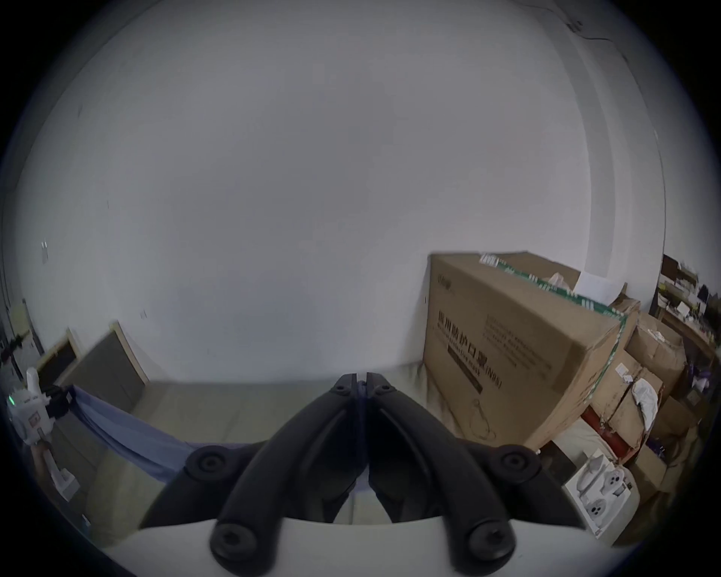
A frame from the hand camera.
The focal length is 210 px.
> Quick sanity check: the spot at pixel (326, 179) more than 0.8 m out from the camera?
no
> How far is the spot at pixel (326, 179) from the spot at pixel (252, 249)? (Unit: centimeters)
32.5
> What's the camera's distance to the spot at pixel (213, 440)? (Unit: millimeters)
507
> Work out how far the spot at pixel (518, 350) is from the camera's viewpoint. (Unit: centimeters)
35.2
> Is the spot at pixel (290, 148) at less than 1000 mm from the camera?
yes
